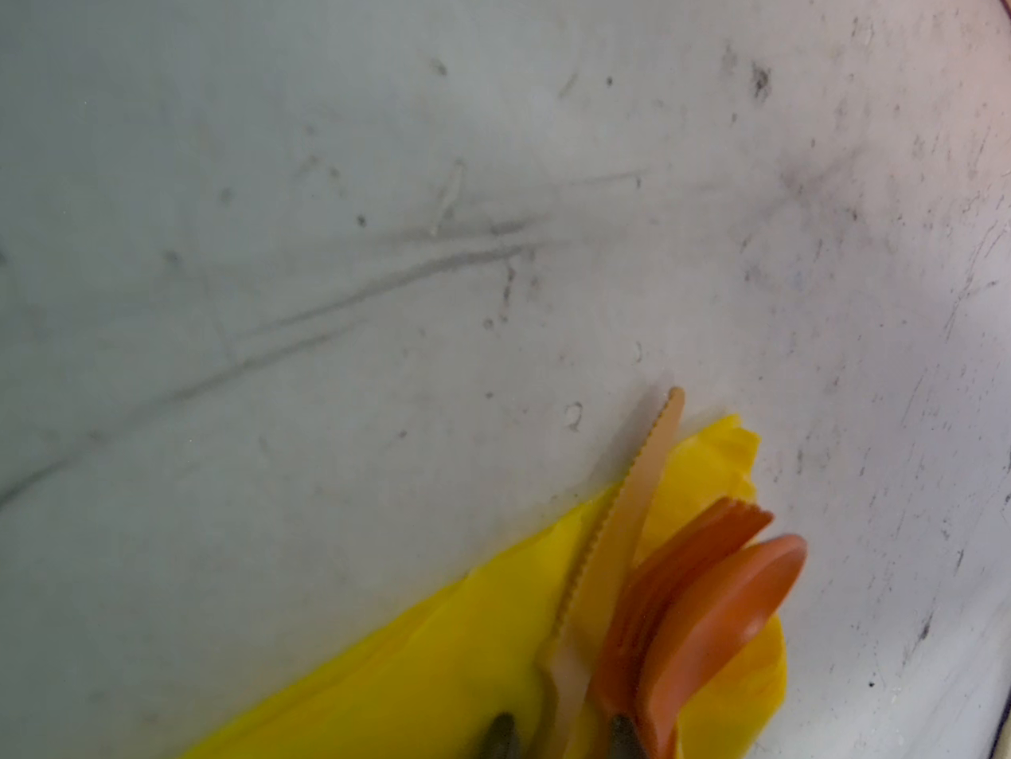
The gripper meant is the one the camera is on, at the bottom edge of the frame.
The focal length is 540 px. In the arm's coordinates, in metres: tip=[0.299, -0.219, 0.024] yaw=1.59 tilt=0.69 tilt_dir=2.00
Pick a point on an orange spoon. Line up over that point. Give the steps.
Orange spoon: at (733, 600)
Going straight down, the gripper lands at: (562, 751)
Offset right in the image ≈ 0.033 m
Offset up in the image ≈ 0.021 m
Image right, in the arm's axes = (cos(yaw), sin(yaw)) = (cos(1.59), sin(1.59)) = (-0.019, 1.000)
Image up, in the arm's axes = (-sin(yaw), cos(yaw)) = (-1.000, -0.019)
Move = offset right × image right + offset up × image up = 0.033 × (-0.019, 1.000) + 0.021 × (-1.000, -0.019) = (-0.022, 0.033) m
Goal = tip + move = (0.299, -0.219) + (-0.022, 0.033) = (0.277, -0.186) m
Distance to move = √((-0.022)² + 0.033²) = 0.040 m
Lined up already (within 0.02 m)? 0.040 ≥ 0.02, so no
